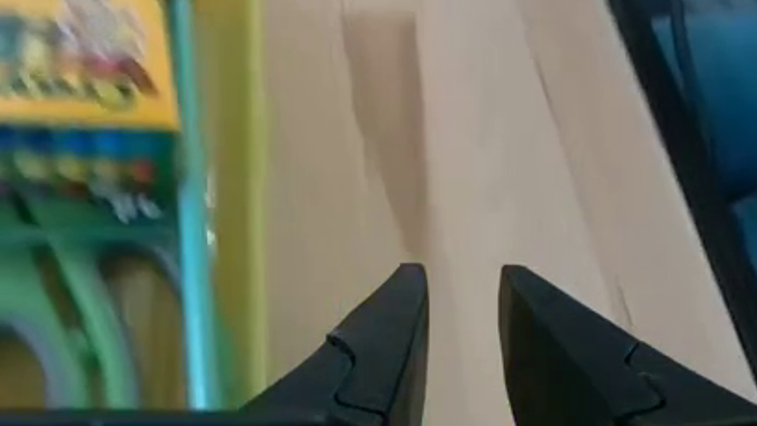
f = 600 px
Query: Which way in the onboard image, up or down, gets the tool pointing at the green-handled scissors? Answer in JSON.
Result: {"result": "down"}
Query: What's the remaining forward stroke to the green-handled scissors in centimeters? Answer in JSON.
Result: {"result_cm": 3.9}
